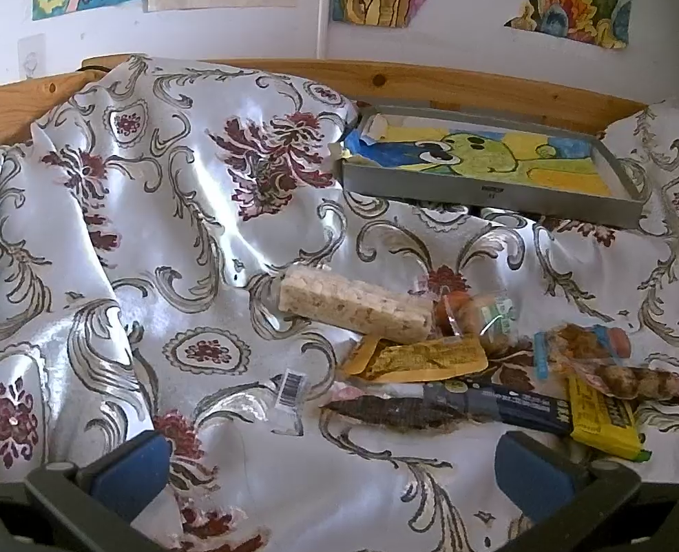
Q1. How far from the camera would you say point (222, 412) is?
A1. 30.2 centimetres

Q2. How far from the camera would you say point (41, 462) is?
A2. 21.2 centimetres

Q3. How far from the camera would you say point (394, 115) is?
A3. 75.9 centimetres

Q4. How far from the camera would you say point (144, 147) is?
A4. 50.6 centimetres

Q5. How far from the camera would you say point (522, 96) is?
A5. 74.2 centimetres

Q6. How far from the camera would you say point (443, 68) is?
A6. 73.7 centimetres

